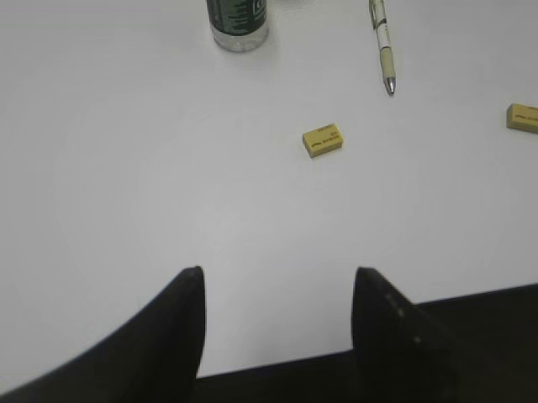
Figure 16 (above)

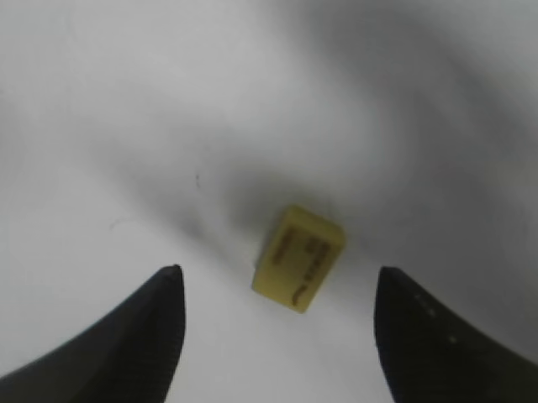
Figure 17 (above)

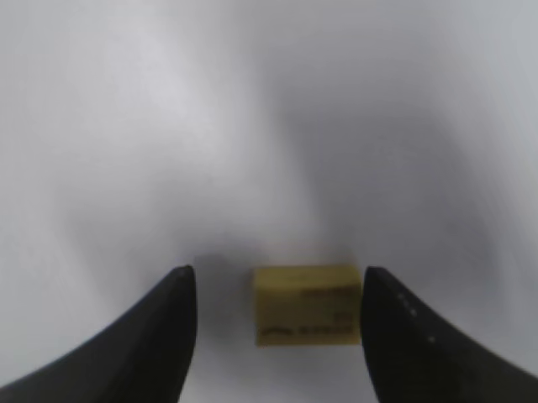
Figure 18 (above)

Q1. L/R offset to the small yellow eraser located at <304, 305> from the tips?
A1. 0.8 centimetres right

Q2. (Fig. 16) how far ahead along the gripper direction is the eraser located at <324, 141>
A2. 26.1 centimetres

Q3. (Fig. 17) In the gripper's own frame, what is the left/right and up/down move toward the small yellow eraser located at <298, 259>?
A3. 0.7 centimetres right, 0.1 centimetres up

